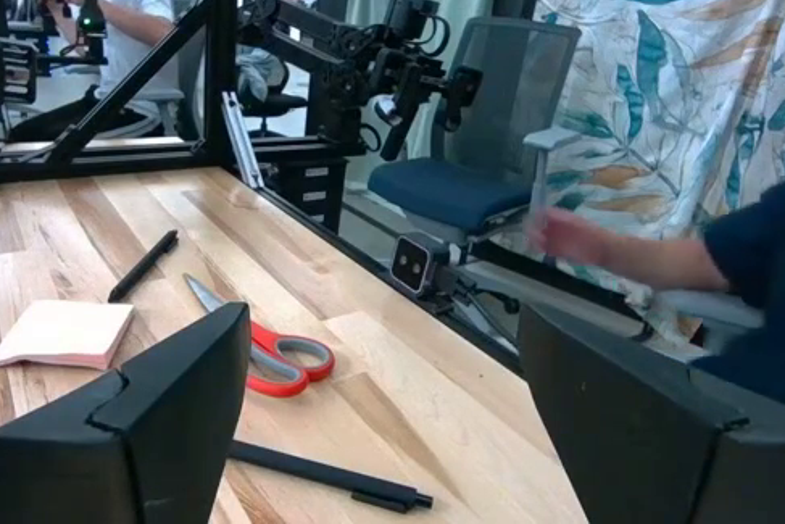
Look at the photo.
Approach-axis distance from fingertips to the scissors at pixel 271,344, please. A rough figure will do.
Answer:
24 centimeters.
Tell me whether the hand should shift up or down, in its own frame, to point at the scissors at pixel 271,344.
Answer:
Down.
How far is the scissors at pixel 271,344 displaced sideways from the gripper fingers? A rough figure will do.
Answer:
Left 7 centimeters.
